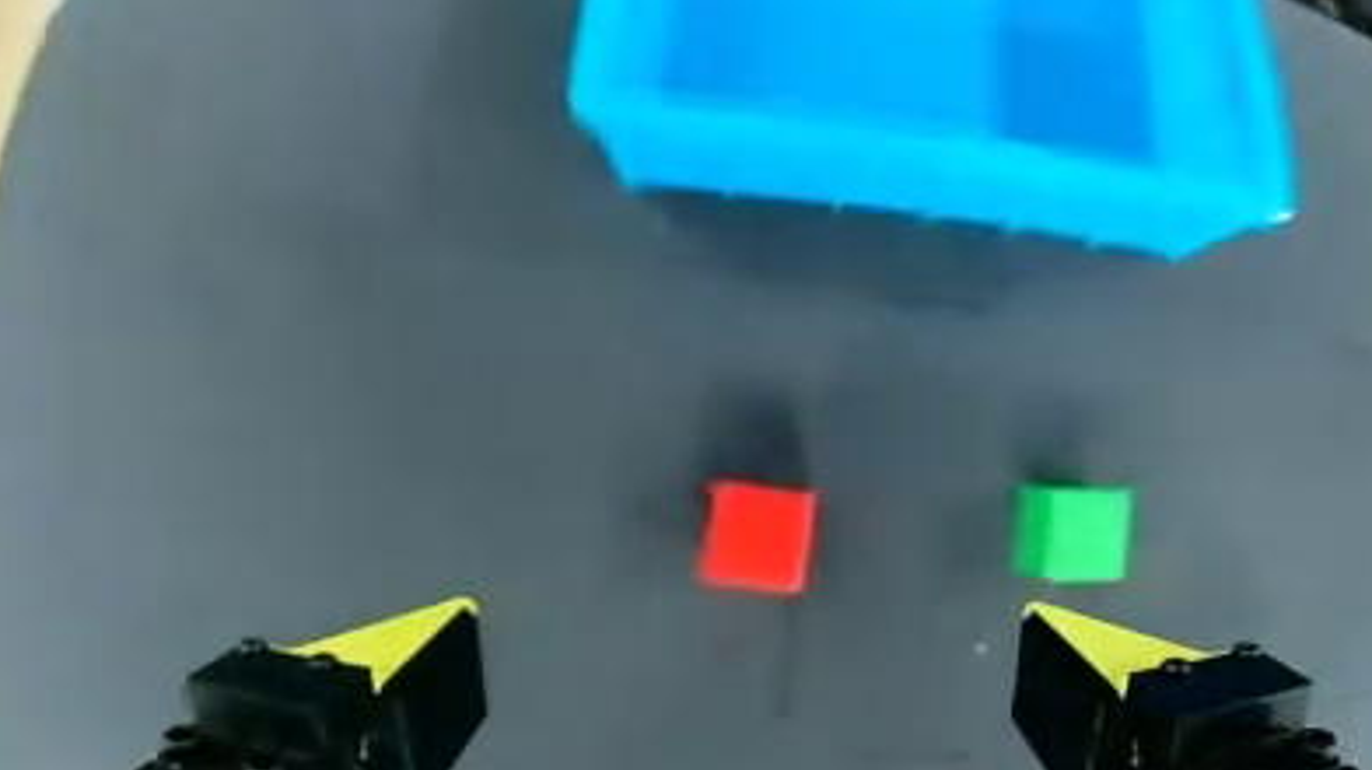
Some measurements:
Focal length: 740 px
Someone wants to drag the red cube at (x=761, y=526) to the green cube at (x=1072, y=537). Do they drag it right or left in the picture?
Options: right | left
right
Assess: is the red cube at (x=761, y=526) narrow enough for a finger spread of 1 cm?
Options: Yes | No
No
